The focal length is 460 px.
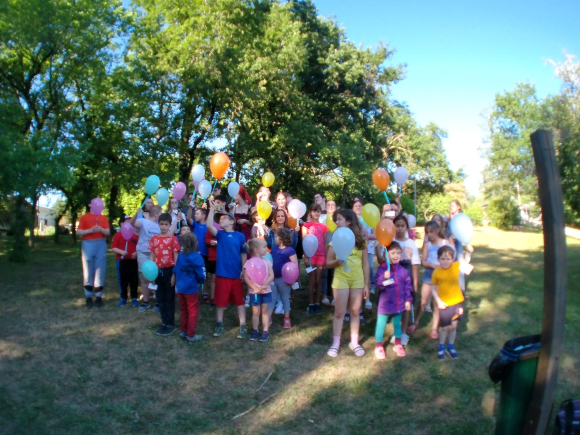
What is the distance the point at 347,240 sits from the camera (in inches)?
215

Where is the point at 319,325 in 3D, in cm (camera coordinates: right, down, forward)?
(44, 163, 693)

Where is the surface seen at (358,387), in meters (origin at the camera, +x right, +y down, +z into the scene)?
(0.74, 1.85, 5.01)

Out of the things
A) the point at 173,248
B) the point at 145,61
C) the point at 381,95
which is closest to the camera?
the point at 173,248

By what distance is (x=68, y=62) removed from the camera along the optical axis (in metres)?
12.7

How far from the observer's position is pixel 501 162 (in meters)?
46.4

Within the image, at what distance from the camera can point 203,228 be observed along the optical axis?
738 cm

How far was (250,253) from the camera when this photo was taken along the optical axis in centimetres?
647

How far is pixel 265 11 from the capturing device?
56.2ft

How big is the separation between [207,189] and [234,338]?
2.62 meters

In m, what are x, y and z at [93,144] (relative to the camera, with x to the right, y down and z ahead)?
(-6.20, -2.30, 14.39)

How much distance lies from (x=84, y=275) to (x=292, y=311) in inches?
136

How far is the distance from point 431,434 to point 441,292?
1870 millimetres

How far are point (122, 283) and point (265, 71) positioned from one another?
1202cm

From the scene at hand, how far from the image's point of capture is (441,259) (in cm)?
557

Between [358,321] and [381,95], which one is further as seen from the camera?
[381,95]

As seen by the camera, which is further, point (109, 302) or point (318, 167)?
point (318, 167)

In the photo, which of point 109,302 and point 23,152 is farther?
point 23,152

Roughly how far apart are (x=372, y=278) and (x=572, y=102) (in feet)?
31.1

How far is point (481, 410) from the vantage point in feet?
14.8

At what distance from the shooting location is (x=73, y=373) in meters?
5.12

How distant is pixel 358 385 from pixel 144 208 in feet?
15.1

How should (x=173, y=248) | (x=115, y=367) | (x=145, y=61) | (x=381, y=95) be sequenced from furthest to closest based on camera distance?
(x=381, y=95) → (x=145, y=61) → (x=173, y=248) → (x=115, y=367)
